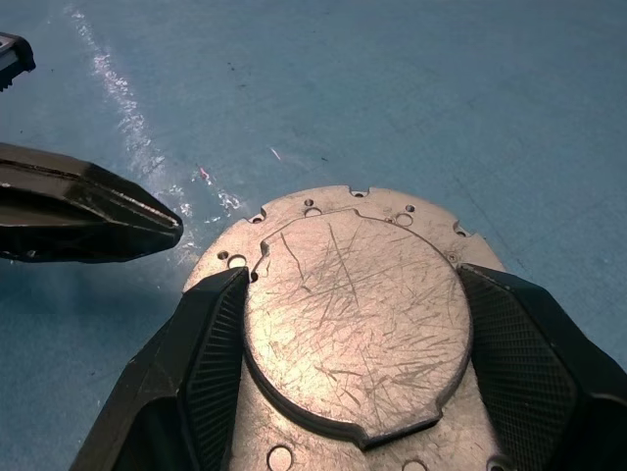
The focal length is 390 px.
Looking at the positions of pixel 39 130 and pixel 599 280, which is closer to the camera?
pixel 599 280

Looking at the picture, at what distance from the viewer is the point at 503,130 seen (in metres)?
0.202

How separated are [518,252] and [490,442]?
9.9 cm

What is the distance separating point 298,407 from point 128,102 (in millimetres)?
200

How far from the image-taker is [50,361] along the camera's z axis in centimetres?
13.3

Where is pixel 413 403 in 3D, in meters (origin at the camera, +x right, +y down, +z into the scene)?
(0.021, 0.034, 0.078)

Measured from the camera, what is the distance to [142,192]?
0.383 ft

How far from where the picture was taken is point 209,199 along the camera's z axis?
0.571 ft

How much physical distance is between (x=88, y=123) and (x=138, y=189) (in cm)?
12.0

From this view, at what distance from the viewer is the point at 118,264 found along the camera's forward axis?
0.154 meters

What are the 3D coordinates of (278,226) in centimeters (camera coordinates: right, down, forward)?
(-0.9, -0.3, 11.8)

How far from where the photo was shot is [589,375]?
60 mm

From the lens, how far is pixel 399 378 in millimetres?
82

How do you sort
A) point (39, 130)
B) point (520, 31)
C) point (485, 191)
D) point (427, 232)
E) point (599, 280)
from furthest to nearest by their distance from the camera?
point (520, 31) → point (39, 130) → point (485, 191) → point (599, 280) → point (427, 232)

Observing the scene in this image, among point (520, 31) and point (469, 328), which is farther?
point (520, 31)

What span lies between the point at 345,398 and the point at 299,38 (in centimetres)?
23.8

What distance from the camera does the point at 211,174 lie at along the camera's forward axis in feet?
0.601

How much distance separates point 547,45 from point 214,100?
0.711 ft

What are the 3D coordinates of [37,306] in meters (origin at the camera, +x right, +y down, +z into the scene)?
(-0.103, 0.027, 0.145)

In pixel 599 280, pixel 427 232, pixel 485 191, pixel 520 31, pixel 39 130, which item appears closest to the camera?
pixel 427 232

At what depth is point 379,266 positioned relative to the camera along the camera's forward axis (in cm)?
10.0

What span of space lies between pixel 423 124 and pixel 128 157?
0.151 meters

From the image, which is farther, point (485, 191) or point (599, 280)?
point (485, 191)
